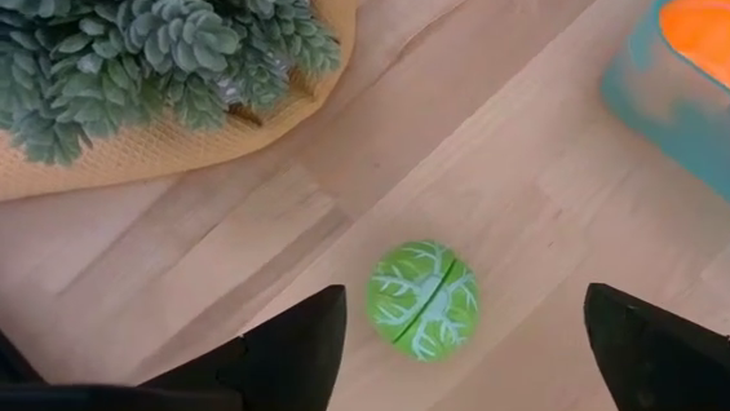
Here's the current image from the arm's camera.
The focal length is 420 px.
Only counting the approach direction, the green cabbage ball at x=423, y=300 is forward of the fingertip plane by 50 millimeters.
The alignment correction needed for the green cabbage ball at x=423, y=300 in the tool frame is 8 millimeters to the left and 27 millimeters down.
